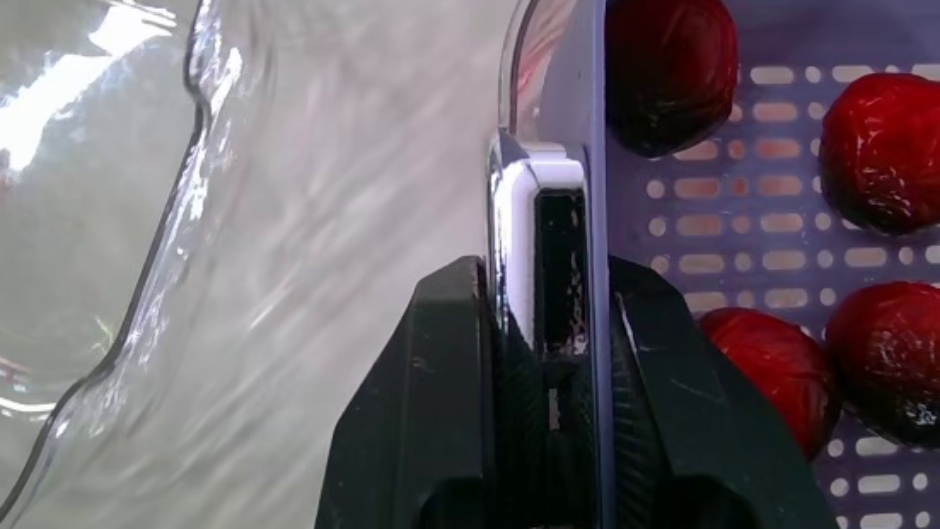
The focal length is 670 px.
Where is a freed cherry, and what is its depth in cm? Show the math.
Location: (906, 139)
Endpoints: (886, 232), (921, 78)
Size in the image = sqrt((921 - 886)^2 + (232 - 78)^2) = 158 px
Physical size ≈ 3.2 cm
Depth = focal length * physical size / size in the image = 670 * 3.2 / 158 = 13.6 cm
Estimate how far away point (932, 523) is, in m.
0.137
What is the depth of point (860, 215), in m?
0.139
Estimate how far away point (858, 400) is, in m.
0.130
